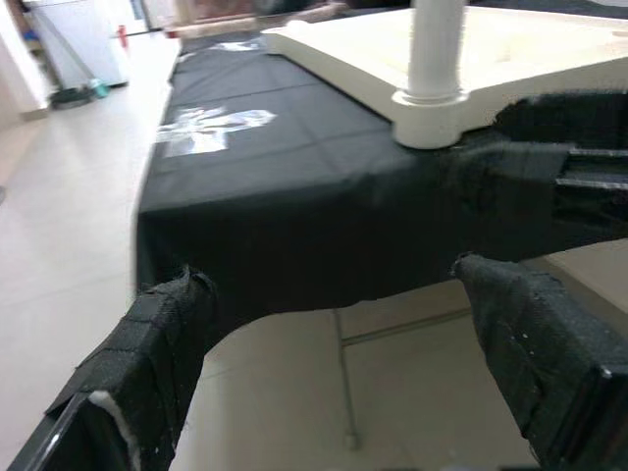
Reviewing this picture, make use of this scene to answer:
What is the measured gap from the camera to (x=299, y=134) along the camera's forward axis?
36.1cm

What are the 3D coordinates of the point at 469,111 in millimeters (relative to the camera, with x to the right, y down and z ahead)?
(108, -88, 292)

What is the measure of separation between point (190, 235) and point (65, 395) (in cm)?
22.5

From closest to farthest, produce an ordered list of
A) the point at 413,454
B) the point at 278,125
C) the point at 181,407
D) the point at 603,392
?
the point at 603,392 < the point at 181,407 < the point at 278,125 < the point at 413,454

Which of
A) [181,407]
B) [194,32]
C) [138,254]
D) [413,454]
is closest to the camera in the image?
[181,407]

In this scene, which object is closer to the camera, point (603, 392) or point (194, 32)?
point (603, 392)

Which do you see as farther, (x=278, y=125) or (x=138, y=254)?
(x=278, y=125)

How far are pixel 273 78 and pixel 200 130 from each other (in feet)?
0.615

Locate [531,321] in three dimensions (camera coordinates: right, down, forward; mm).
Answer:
(39, 16, 74)

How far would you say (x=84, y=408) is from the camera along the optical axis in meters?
0.058

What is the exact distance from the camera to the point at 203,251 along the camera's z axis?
28.3 cm

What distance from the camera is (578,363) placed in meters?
0.063

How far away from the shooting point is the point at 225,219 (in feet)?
0.921

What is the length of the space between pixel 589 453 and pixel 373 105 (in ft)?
1.171

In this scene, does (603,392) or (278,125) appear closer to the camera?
(603,392)

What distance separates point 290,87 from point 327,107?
0.331 ft

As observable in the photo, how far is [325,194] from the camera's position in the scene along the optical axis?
0.929ft

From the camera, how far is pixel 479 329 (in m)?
0.093

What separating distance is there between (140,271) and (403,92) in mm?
228

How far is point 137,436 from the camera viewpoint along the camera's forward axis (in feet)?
0.216

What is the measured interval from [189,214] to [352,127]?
0.171 m

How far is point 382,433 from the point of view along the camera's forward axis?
2.827ft

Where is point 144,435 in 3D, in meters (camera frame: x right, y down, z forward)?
(-0.030, 0.034, 0.067)
